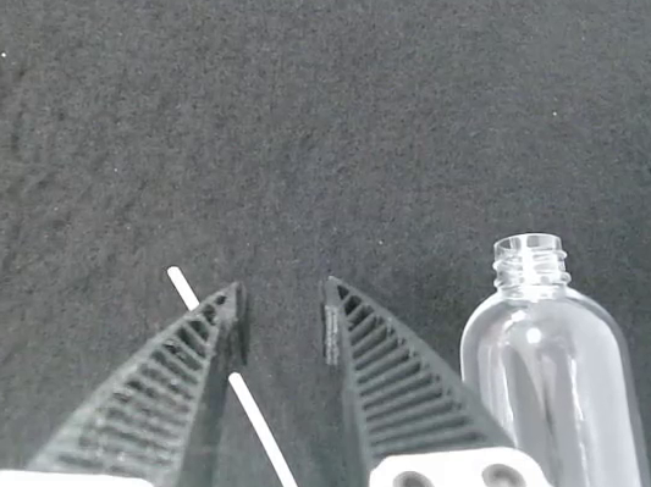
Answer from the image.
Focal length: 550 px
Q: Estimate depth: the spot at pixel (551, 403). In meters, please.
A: Close to 0.129 meters.
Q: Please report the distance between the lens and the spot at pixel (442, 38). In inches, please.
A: It's roughly 8.1 inches from the lens.
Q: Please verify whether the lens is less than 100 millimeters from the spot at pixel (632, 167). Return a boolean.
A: false
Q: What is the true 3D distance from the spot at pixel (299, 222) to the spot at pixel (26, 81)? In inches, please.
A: Approximately 4.3 inches.
